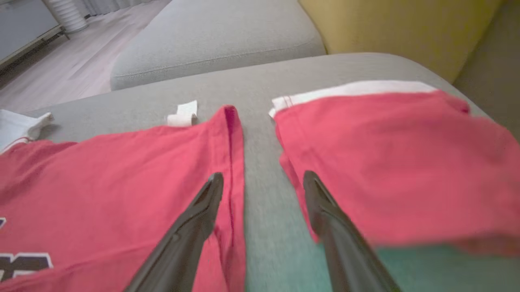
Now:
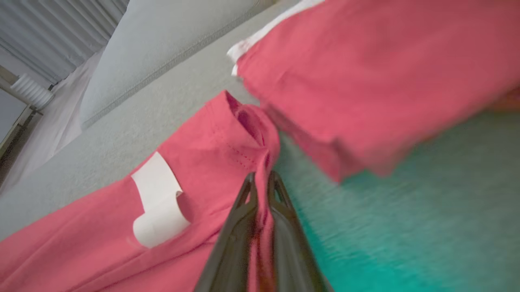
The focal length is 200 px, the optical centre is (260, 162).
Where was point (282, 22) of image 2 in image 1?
[323, 98]
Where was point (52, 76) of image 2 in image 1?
[93, 7]
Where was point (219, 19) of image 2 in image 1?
[273, 41]
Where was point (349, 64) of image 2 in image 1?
[356, 169]
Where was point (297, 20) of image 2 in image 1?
[335, 103]
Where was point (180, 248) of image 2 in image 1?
hidden
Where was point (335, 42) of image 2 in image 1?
[353, 146]
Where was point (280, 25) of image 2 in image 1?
[322, 101]
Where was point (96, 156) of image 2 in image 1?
[128, 127]
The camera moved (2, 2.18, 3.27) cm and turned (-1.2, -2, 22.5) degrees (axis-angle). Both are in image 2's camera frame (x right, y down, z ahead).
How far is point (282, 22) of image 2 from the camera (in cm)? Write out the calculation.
Same point in image 1: (323, 98)
Lens distortion: small
With the camera's turn undone = (323, 98) rotated by (1.2, 2, -22.5) degrees = (300, 72)
Parallax in y = 72 - 22 = 50 px
Pixels from centre = 72 - 162 = -90 px
Depth = (focal length * move down - pixels from centre * move ahead) / parallax = (200 * 2.18 - (-90) * 3.27) / 50 = (436 - (-294.3)) / 50 = 730.3 / 50 = 14.6 cm
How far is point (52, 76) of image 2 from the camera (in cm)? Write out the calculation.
Same point in image 1: (93, 7)
Lens distortion: too large to triangulate
Depth by eye ~ 281.7 cm
